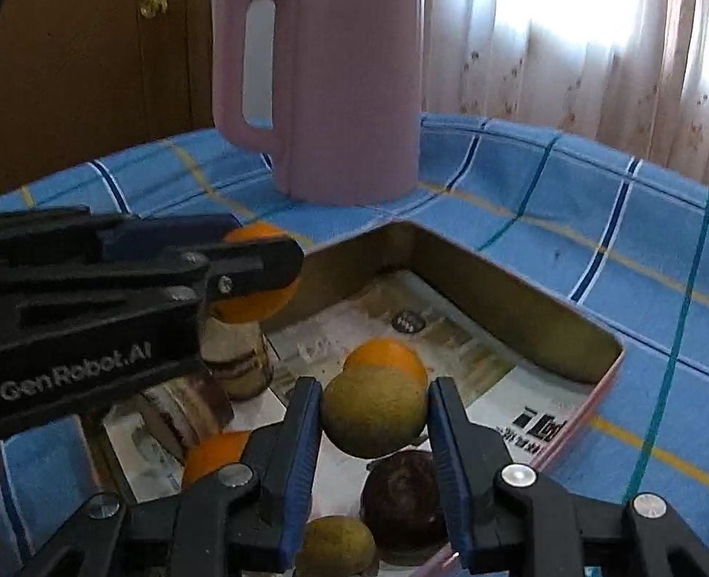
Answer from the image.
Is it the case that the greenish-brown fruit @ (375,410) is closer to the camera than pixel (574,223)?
yes
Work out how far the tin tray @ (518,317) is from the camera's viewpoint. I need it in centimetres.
around 21.4 cm
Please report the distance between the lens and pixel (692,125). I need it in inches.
around 45.4 in
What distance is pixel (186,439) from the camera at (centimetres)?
around 15.5 cm
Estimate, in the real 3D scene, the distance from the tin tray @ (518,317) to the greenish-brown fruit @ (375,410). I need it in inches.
around 5.3 in
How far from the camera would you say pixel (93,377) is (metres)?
around 0.071 m
